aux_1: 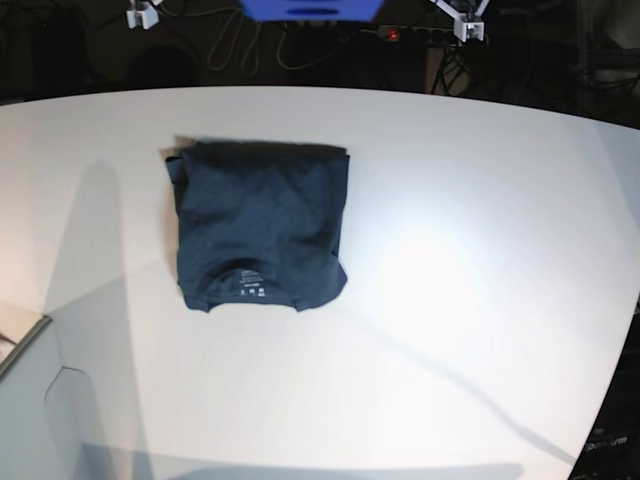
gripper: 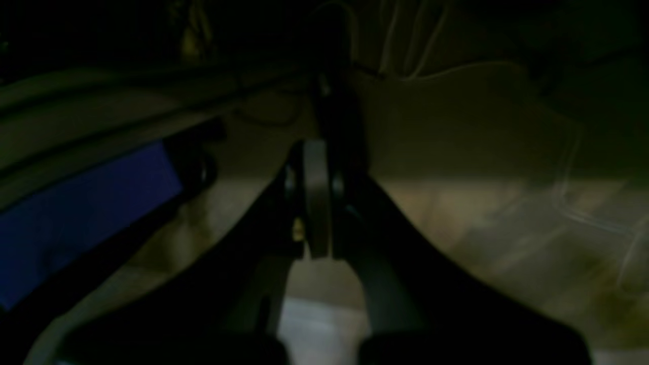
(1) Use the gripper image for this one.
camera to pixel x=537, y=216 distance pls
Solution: 18.6 cm.
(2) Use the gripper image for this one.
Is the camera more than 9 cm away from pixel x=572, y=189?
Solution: Yes.
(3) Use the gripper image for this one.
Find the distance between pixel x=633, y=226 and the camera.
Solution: 17.2 cm.
